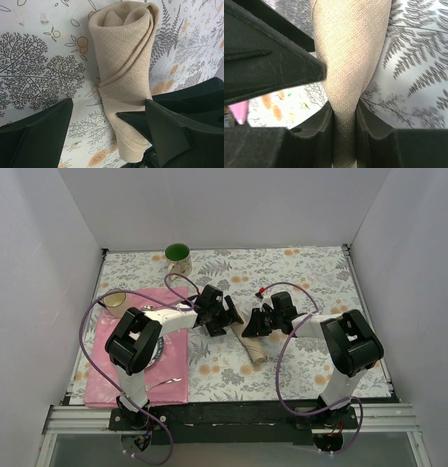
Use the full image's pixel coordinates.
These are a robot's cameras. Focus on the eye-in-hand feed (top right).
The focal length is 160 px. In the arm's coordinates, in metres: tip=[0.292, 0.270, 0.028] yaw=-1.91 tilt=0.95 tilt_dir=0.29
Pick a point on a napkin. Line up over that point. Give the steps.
Napkin: pixel (350, 41)
Going straight down, the gripper lands at: (354, 97)
Offset right in the picture ≈ 0.027 m, ignoring height (the point only appears left of the landing spot because of the viewpoint)
Offset up in the picture ≈ 0.051 m
Picture right, in the arm's axes = (cos(yaw), sin(yaw)) = (cos(-1.91), sin(-1.91)) = (-0.333, -0.943)
Picture up, in the arm's axes = (-sin(yaw), cos(yaw)) = (0.943, -0.333)
Move = offset right × picture right + offset up × picture up = 0.027 × (-0.333, -0.943) + 0.051 × (0.943, -0.333) = (0.039, -0.042) m
Target = tip + move = (0.292, 0.270) + (0.039, -0.042) = (0.331, 0.228) m
Length of the move = √(0.039² + (-0.042)²) = 0.057 m
Lined up already (within 0.02 m)? 0.057 ≥ 0.02, so no
